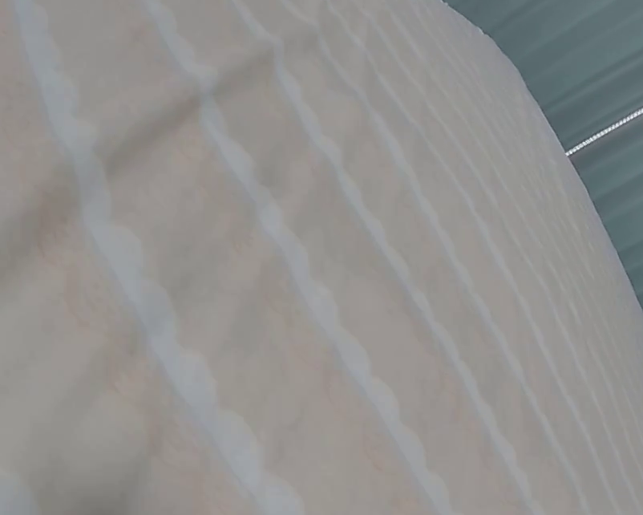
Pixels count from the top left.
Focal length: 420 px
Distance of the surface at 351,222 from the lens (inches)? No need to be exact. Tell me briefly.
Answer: The camera sees the surface at 351,222 at a depth of 10 in.
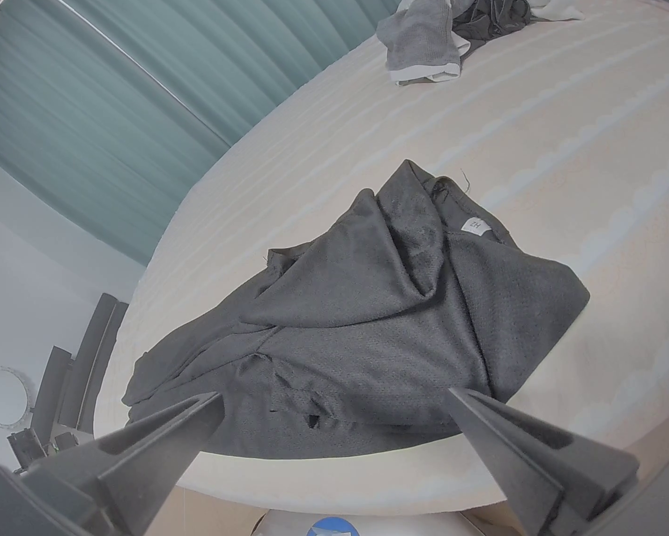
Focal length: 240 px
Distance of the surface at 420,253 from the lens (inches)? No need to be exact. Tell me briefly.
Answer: The camera sees the surface at 420,253 at a depth of 6 in.
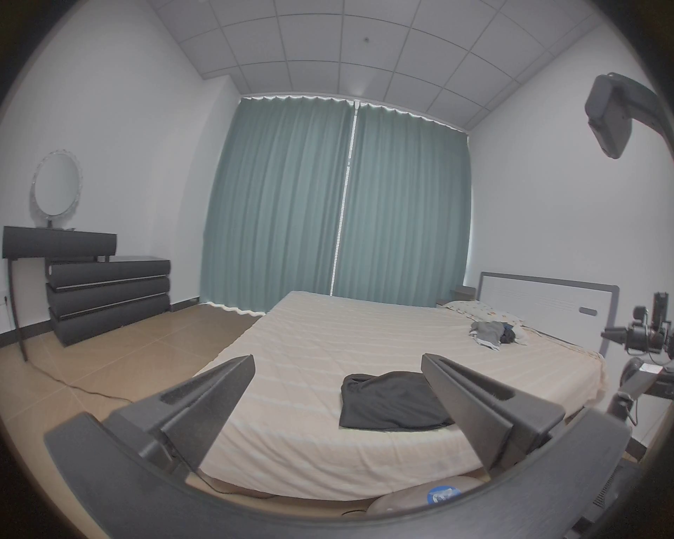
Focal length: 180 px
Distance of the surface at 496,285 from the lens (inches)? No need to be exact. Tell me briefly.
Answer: The camera sees the surface at 496,285 at a depth of 58 in.
